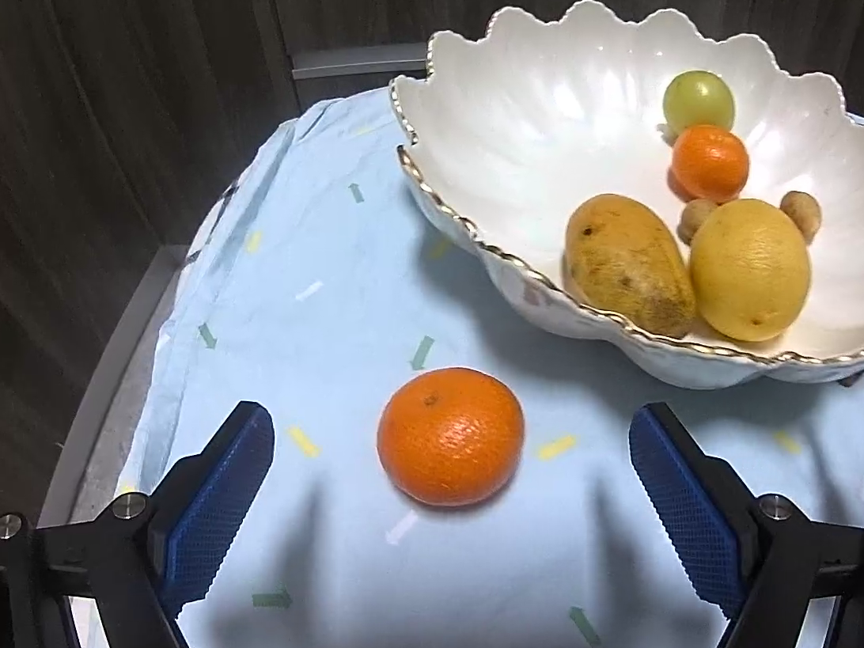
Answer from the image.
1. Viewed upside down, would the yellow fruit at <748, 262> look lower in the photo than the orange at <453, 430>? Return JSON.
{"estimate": "yes"}
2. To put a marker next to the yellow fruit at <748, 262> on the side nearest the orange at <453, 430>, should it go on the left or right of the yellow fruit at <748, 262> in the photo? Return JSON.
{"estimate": "left"}
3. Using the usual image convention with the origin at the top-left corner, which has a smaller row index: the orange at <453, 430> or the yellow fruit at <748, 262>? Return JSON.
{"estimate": "the yellow fruit"}
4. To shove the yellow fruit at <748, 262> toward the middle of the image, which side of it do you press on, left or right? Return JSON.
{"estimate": "right"}
